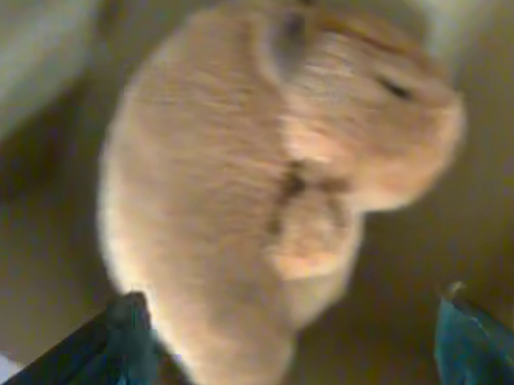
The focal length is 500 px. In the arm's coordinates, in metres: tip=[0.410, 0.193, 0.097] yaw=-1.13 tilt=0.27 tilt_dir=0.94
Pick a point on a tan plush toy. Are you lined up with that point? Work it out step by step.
Tan plush toy: pixel (259, 200)
Where the gripper would land: (316, 253)
Offset right in the picture: about -0.015 m
Offset up in the picture: about 0.012 m
Picture right, in the arm's axes = (cos(yaw), sin(yaw)) = (cos(-1.13), sin(-1.13)) = (0.427, -0.904)
Picture up, in the arm's axes = (-sin(yaw), cos(yaw)) = (0.904, 0.427)
Move = offset right * picture right + offset up * picture up = -0.015 * (0.427, -0.904) + 0.012 * (0.904, 0.427) = (0.004, 0.019) m
New position = tip + move = (0.410, 0.193) + (0.004, 0.019) = (0.414, 0.212) m
Length of the move = sqrt(0.004^2 + 0.019^2) = 0.019 m
Lined up (within 0.02 m)? 0.019 < 0.02, so yes
